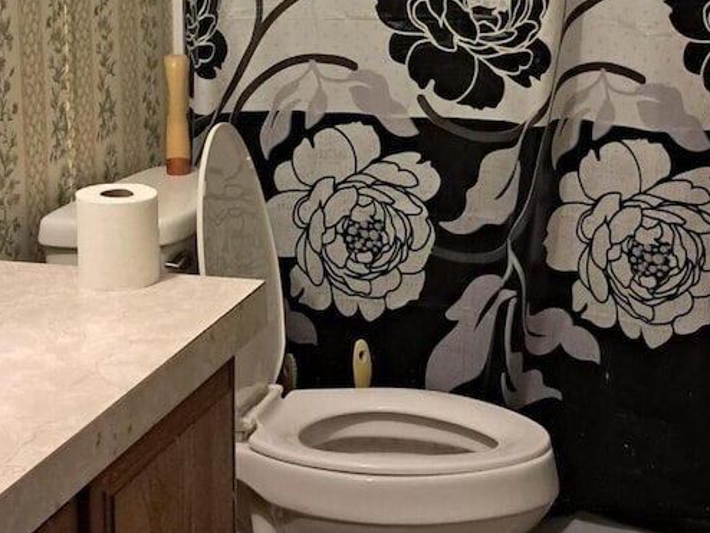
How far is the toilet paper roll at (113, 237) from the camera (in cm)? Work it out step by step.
Edges: (118, 182), (118, 292)
Real span ~ 11.4 cm
Span in pixels = 292 - 182 = 110 px
Focal length ~ 1560 px
Depth = focal length * real span / span in pixels = 1560 * 11.4 / 110 = 161.7 cm
